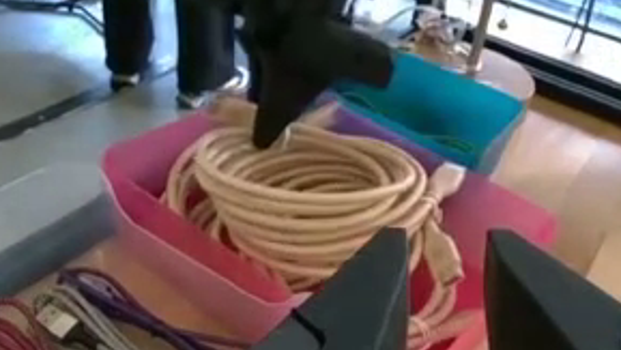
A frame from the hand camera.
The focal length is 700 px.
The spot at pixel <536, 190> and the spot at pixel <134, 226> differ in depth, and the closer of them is the spot at pixel <134, 226>.
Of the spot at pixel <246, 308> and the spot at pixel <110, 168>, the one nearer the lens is the spot at pixel <246, 308>.
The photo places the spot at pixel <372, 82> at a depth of 409 millimetres.
